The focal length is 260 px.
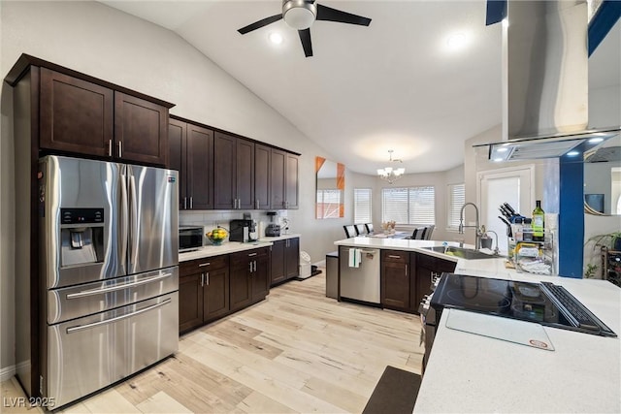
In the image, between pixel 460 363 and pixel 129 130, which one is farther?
pixel 129 130

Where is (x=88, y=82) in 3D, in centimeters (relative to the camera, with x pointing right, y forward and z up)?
(-166, 196, 93)

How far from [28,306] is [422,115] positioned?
5.20 m

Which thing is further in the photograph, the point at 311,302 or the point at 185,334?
the point at 311,302

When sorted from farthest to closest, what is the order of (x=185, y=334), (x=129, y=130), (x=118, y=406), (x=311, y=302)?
1. (x=311, y=302)
2. (x=185, y=334)
3. (x=129, y=130)
4. (x=118, y=406)

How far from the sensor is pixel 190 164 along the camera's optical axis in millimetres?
3115

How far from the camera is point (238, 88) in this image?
420 cm

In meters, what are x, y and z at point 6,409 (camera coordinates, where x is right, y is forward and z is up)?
(-2.04, 1.75, -1.36)

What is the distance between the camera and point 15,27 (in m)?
2.10

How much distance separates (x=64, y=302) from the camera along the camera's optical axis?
1.75m

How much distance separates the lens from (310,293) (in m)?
4.14

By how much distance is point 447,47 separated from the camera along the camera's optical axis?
10.1ft

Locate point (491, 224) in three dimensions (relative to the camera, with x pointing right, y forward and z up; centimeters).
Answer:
(341, 492, -33)

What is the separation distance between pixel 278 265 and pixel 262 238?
0.53 meters

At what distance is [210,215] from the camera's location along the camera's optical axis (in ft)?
12.1

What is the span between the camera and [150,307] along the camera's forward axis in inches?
86.0

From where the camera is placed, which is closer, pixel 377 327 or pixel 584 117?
pixel 584 117

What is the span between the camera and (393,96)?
13.1 ft

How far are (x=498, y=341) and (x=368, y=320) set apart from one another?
2472 mm

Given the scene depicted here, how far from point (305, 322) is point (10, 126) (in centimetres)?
324

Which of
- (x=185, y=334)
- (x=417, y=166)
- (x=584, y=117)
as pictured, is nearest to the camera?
(x=584, y=117)

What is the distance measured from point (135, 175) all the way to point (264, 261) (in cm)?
210

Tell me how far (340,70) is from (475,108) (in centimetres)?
233
